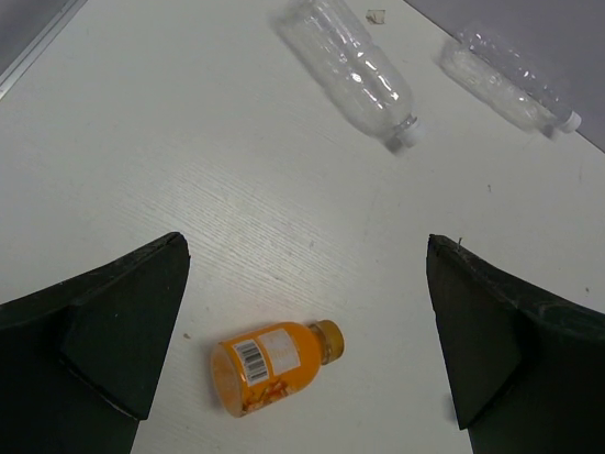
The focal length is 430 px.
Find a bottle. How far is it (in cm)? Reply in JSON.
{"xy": [259, 366], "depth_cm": 34.6}
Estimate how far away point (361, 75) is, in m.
0.527
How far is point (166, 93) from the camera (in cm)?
43.9
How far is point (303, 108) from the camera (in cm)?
49.0
